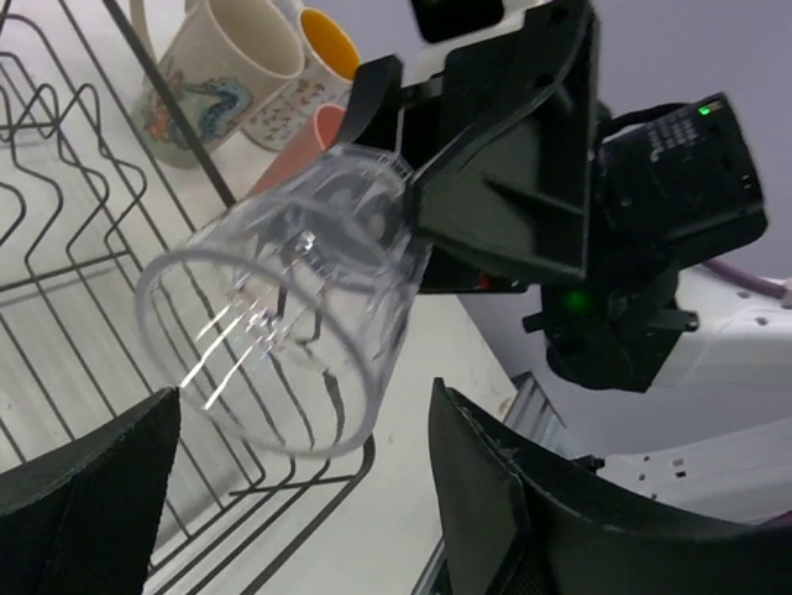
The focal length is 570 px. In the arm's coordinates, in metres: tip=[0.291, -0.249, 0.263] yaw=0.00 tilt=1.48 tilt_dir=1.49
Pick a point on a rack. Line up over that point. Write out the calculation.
Rack: pixel (18, 203)
Where the gripper would land: (8, 580)
Gap right in the image ≈ -0.068 m
Gap up in the image ≈ 0.232 m
Image right, in the arm's axes = (cos(yaw), sin(yaw)) = (cos(0.00), sin(0.00)) = (1.000, 0.000)
Image up, in the arm's axes = (-sin(yaw), cos(yaw)) = (0.000, 1.000)
Move = gap right · image right + gap up · image up = -0.068 · (1.000, 0.000) + 0.232 · (0.000, 1.000) = (-0.068, 0.232) m
New position = tip + move = (0.291, -0.249) + (-0.068, 0.232) = (0.223, -0.017) m
Distance to move = √((-0.068)² + 0.232²) = 0.242 m
Lined up before the move (within 0.02 m)? 0.242 ≥ 0.02, so no
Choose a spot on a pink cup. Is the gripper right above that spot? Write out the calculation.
Pink cup: pixel (316, 135)
Where the gripper would land: (8, 580)
Gap right in the image ≈ 0.094 m
Gap up in the image ≈ 0.321 m
Image right, in the arm's axes = (cos(yaw), sin(yaw)) = (cos(0.00), sin(0.00)) = (1.000, 0.000)
Image up, in the arm's axes = (-sin(yaw), cos(yaw)) = (0.000, 1.000)
Move = gap right · image right + gap up · image up = 0.094 · (1.000, 0.000) + 0.321 · (0.000, 1.000) = (0.094, 0.321) m
New position = tip + move = (0.291, -0.249) + (0.094, 0.321) = (0.385, 0.072) m
Distance to move = √(0.094² + 0.321²) = 0.334 m
Lined up (within 0.02 m)? 0.334 ≥ 0.02, so no
